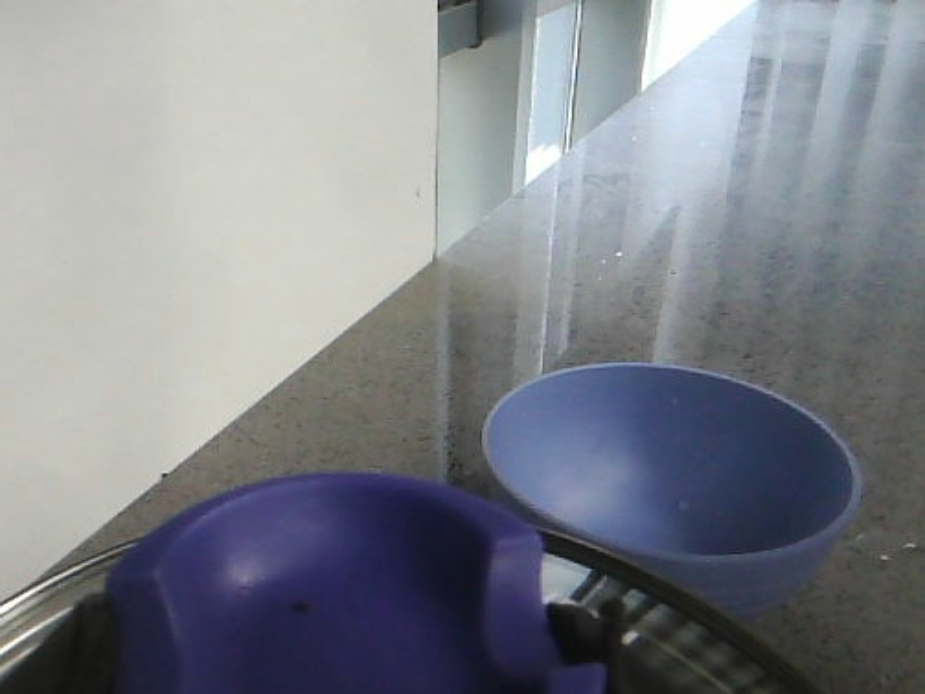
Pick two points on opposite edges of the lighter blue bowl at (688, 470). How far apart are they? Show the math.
Real span ≈ 14.6 cm
Edges: (512, 392), (834, 541)
Span in pixels = √((834 − 512)² + (541 − 392)²) = 355 px
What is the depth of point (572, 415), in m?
0.432
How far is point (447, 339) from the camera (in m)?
0.618
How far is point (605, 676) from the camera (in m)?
0.095
